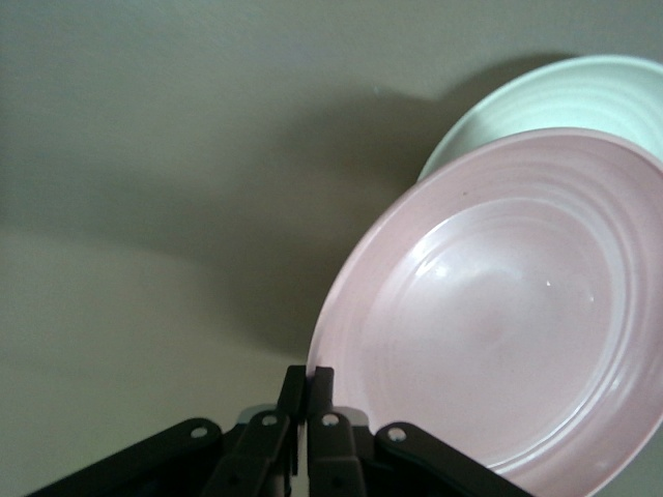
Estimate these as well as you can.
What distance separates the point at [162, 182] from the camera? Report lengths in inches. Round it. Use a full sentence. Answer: The range from the camera to the point at [162, 182] is 10 in.
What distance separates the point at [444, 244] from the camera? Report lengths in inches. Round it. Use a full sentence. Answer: The range from the camera to the point at [444, 244] is 6 in.
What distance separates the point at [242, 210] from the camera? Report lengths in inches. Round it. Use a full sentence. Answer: The range from the camera to the point at [242, 210] is 10 in.
